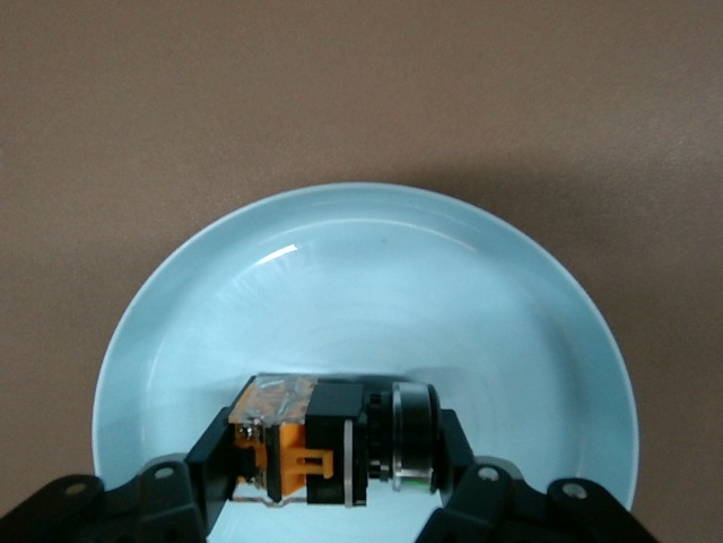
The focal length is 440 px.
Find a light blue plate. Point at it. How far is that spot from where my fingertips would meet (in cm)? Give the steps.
Where the fingertips would meet: at (337, 442), depth ≈ 16.4 cm
Light blue plate: at (355, 277), depth ≈ 15.2 cm
Ahead = object depth - fingertip depth = 15.2 - 16.4 = -1.2 cm
Right of the fingertips ≈ 0.7 cm
Down from the fingertips ≈ -6.2 cm
Straight-line distance = √(ahead² + right² + down²) = √((-1.2)² + 0.7² + (-6.2)²) = 6.4 cm
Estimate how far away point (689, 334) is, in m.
0.157
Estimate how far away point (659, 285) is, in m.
0.155
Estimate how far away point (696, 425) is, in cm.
16.2
